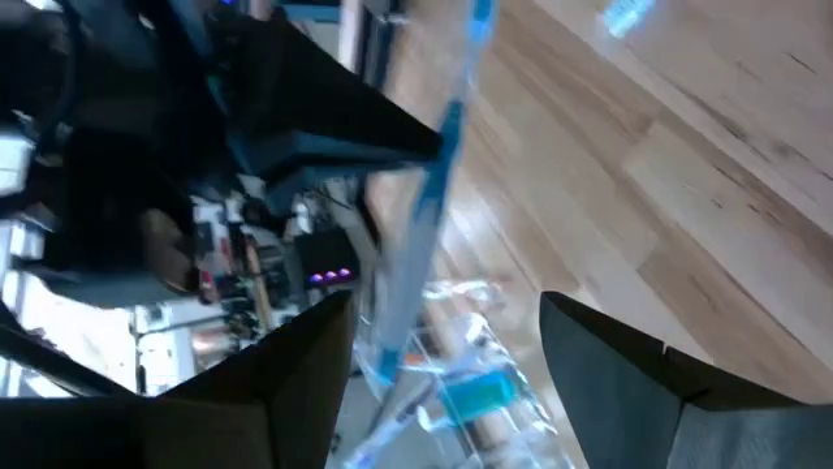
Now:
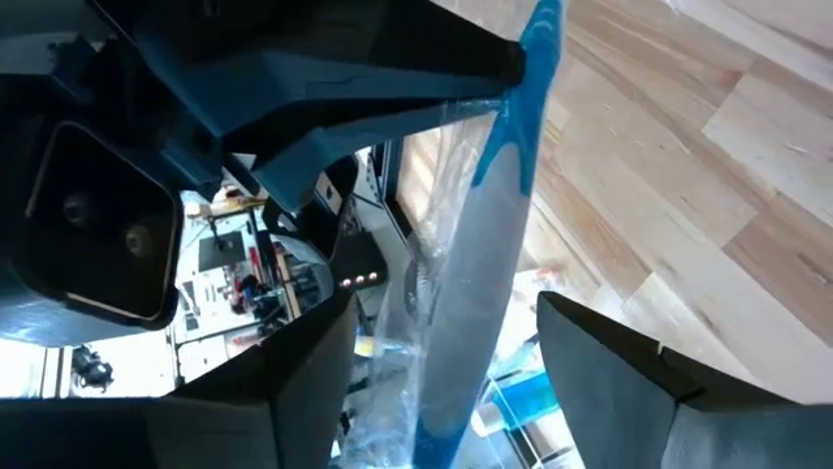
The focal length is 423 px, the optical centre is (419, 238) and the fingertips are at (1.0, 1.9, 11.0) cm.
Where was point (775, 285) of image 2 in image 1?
[672, 303]
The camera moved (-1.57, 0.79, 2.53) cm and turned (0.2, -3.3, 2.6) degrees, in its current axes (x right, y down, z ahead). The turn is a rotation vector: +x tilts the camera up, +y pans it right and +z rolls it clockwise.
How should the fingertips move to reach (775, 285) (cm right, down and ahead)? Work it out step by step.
Same point in image 1: (672, 303)
Lens distortion: small
Corrected for the turn = (672, 303) rotated by (-0.2, 3.3, -2.6) degrees = (709, 294)
Disparity in x = 709 − 775 = -66 px
Pixels from centre = 709 − 419 = 290 px
Depth = (focal length × move right − pixels from centre × move ahead) ÷ disparity = (423 × (-1.57) − 290 × 2.53) ÷ (-66) = (-664.11 − 733.7) ÷ (-66) = -1397.81 ÷ (-66) = 21.2 cm
Right of the camera ≈ 18.1 cm
Down from the camera ≈ 2.4 cm
From the fingertips = (right, down, depth) − fingertips = (18.1, 2.4, 21.2) − (1.0, 1.9, 11.0) = (17.1, 0.5, 10.2) cm
Between the fingers? no
